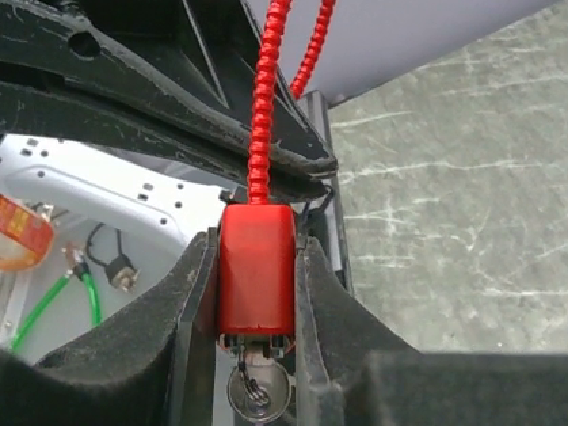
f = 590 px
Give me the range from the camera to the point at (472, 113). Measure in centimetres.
The camera is 61.3 cm from the point at (472, 113).
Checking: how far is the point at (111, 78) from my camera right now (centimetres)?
The point at (111, 78) sits about 17.3 cm away.
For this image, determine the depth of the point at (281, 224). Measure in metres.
Approximately 0.137 m.
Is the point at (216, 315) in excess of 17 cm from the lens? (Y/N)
N
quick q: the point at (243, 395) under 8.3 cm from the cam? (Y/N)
N
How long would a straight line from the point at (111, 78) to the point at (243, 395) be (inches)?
They're about 3.9 in apart.
